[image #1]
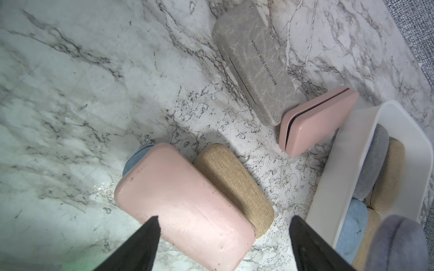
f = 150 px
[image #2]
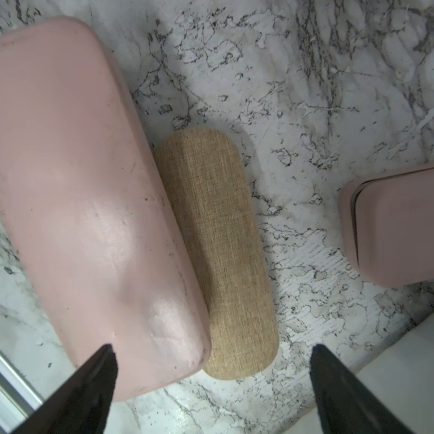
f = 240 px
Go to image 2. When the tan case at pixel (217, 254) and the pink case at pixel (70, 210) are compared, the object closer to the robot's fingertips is the tan case.
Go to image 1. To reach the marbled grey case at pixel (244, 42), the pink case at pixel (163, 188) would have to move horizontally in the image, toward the right.
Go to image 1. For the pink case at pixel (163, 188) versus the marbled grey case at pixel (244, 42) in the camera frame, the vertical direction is down.
